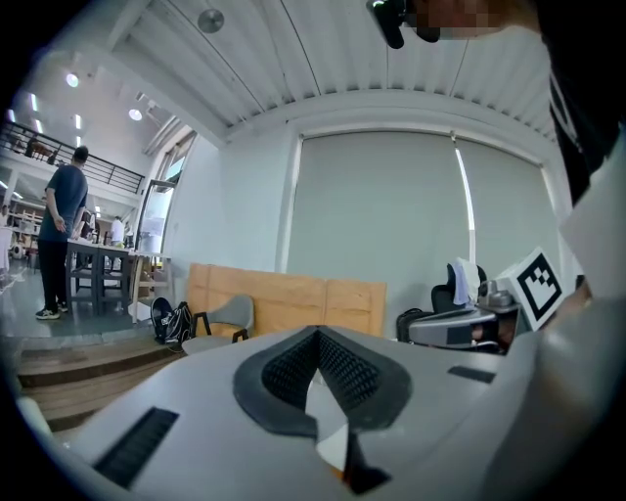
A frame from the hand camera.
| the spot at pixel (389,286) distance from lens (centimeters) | 111.9 |
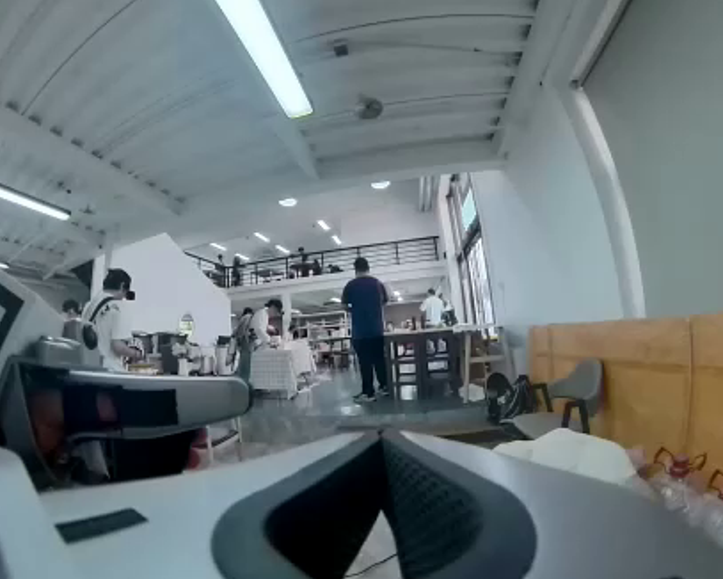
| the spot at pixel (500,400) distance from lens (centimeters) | 212.6 |
